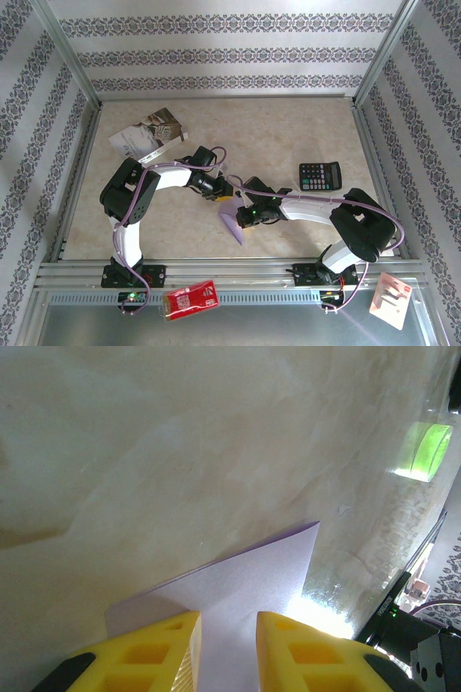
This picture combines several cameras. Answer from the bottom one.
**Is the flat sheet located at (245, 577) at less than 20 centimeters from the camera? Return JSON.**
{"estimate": true}

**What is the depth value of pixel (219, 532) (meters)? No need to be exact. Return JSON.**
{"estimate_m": 0.09}

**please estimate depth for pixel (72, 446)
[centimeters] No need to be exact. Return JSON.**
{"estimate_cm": 5}

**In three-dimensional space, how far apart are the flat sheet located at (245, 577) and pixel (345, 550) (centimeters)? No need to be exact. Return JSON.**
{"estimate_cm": 10}

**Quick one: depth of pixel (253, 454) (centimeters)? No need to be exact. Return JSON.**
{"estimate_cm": 8}

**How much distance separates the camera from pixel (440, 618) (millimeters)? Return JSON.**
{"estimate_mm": 644}

